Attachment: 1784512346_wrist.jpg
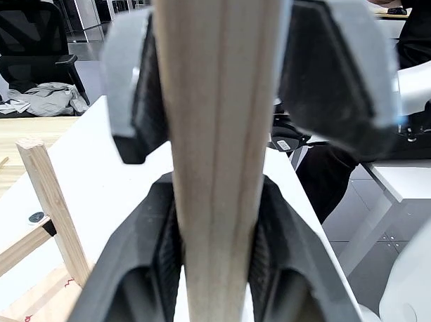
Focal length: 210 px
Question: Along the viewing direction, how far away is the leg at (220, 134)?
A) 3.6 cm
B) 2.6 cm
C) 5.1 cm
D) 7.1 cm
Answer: C) 5.1 cm

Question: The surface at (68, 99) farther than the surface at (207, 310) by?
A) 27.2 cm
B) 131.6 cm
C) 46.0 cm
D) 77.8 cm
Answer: B) 131.6 cm

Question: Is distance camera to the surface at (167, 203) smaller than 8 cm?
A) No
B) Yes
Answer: B) Yes

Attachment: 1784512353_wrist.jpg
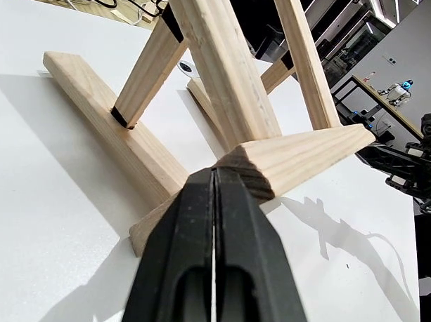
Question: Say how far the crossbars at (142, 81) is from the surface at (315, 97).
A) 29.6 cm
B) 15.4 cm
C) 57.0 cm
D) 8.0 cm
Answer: B) 15.4 cm

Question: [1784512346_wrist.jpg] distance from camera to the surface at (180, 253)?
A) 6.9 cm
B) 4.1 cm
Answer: A) 6.9 cm

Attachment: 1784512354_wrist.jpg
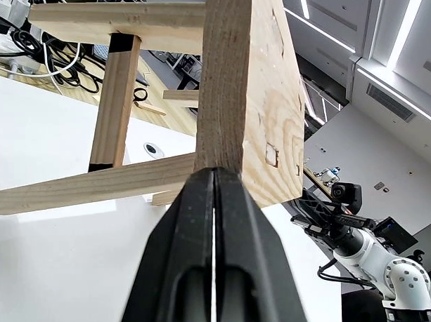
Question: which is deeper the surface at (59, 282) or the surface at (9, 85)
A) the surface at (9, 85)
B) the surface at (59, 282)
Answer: A) the surface at (9, 85)

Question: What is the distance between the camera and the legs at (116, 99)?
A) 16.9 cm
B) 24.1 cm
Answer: A) 16.9 cm

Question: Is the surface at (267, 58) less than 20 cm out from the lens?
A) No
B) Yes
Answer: B) Yes

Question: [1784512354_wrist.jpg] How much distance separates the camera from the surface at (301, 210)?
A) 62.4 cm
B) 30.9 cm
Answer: B) 30.9 cm

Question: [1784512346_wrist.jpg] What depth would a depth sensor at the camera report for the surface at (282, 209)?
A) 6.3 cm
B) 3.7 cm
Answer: A) 6.3 cm

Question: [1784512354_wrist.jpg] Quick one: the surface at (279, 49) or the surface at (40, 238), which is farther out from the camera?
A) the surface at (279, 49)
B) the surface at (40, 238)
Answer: B) the surface at (40, 238)

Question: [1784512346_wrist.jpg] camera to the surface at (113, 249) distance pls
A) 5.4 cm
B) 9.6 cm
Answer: A) 5.4 cm

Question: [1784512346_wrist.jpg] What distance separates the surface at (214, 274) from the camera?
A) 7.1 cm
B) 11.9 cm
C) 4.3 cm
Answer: A) 7.1 cm

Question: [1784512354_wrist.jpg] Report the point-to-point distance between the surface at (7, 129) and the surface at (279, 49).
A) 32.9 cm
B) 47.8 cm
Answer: A) 32.9 cm

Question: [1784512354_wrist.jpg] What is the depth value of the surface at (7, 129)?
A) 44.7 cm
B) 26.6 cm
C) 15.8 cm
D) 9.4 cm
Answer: B) 26.6 cm

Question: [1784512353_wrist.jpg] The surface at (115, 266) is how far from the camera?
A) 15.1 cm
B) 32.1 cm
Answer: A) 15.1 cm

